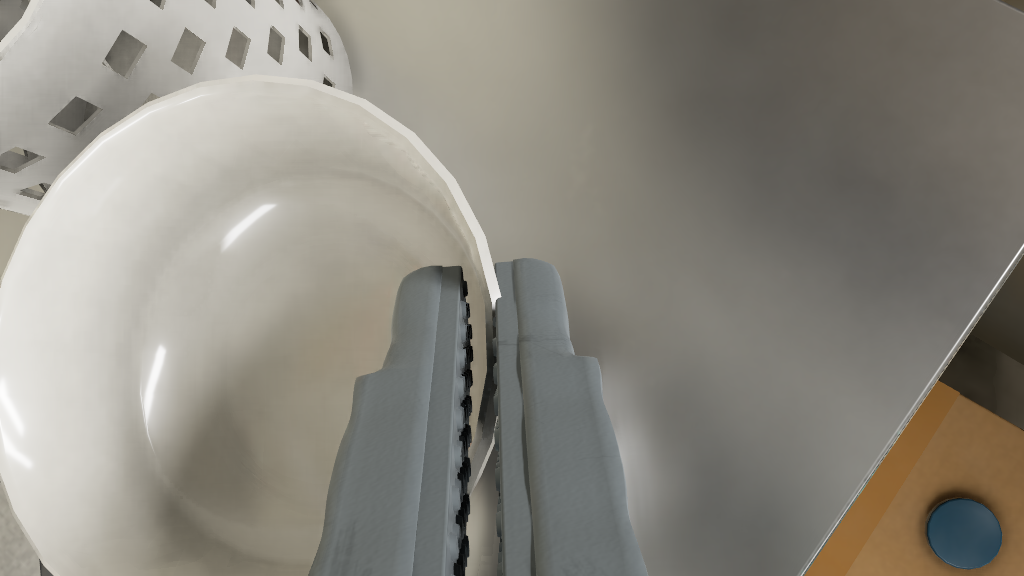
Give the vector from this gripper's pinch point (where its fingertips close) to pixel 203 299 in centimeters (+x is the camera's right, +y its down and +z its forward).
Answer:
(-6.3, -0.1, 3.8)

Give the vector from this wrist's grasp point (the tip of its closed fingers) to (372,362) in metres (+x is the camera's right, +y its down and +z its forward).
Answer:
(-0.024, 0.013, 0.030)

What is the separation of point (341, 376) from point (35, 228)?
2.58 inches

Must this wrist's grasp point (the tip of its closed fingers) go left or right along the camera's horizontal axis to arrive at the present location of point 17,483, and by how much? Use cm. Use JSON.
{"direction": "left", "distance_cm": 8.4}

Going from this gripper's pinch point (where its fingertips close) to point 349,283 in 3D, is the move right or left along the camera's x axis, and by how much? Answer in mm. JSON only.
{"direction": "left", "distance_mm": 30}

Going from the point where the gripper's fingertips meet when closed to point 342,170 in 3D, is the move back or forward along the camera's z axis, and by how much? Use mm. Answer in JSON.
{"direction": "forward", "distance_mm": 24}

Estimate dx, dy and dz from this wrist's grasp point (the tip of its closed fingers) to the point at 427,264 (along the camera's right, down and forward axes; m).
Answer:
(-0.012, -0.008, 0.028)

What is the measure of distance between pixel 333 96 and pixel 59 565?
0.311ft

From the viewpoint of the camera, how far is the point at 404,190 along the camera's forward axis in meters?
0.188

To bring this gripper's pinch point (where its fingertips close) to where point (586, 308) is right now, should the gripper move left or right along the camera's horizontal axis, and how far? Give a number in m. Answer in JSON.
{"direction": "right", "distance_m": 0.028}

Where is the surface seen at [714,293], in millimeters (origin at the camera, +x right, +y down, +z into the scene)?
(59, 2, 271)

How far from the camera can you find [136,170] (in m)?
0.181

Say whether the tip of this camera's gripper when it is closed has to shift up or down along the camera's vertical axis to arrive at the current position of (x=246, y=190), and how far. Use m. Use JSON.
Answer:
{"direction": "up", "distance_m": 0.024}

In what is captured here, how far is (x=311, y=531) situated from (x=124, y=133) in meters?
0.086

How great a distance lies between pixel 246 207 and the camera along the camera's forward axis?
20.1 cm

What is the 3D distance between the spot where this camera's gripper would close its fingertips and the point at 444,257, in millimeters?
26

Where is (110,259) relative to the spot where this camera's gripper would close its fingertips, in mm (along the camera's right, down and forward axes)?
(-76, -9, 22)

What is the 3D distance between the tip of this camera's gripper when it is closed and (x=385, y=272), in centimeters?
4.0

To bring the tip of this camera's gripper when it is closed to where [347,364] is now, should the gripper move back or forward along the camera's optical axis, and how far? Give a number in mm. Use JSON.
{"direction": "forward", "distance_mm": 32}

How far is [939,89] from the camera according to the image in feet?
0.866
